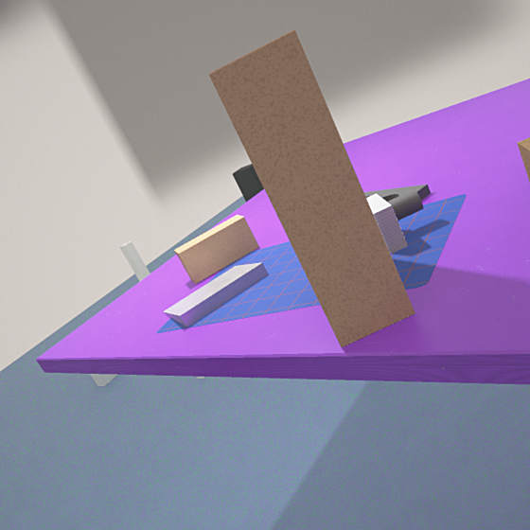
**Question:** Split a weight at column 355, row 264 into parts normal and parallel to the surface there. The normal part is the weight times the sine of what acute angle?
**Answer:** 0°

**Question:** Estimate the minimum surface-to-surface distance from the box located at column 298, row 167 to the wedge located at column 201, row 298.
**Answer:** 10 centimeters

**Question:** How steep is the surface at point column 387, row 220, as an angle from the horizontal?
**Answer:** 90°

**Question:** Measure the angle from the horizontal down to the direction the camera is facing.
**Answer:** 17°

